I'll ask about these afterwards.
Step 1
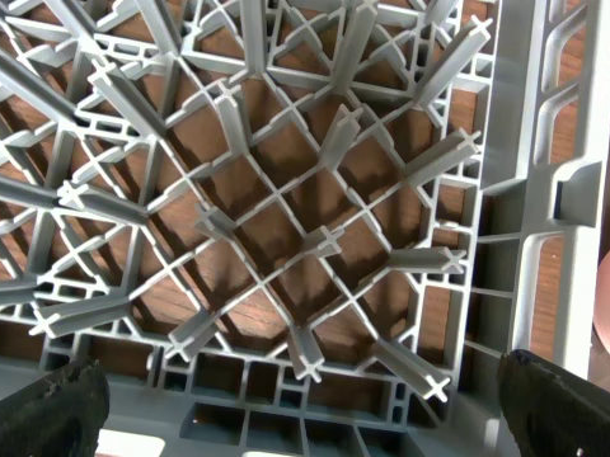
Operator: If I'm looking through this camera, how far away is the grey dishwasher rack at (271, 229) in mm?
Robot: 262
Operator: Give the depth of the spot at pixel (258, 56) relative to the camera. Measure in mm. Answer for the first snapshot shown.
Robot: 239
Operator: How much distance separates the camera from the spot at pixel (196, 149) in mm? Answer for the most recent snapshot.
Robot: 264
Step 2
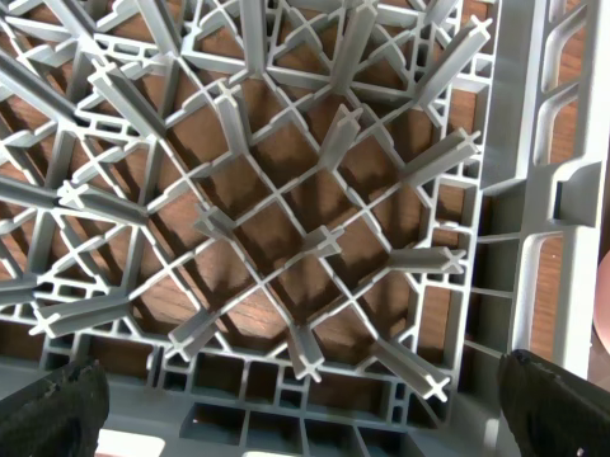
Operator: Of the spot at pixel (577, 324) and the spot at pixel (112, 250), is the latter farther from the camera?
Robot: yes
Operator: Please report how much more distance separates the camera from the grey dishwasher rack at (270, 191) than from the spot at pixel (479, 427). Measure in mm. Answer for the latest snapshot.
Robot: 42
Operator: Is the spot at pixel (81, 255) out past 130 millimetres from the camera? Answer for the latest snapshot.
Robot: yes
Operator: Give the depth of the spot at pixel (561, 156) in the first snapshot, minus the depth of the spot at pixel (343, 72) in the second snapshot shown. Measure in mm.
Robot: 42
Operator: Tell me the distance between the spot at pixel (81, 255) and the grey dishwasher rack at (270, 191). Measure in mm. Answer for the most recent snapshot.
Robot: 118
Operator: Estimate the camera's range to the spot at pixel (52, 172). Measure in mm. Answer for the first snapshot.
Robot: 246
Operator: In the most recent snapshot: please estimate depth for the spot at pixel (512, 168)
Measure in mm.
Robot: 230
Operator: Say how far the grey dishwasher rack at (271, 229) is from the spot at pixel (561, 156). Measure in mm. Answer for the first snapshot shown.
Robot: 202
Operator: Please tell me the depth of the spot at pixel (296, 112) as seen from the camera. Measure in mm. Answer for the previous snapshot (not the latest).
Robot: 250
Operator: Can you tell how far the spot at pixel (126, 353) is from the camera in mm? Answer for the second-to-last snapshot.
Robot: 252
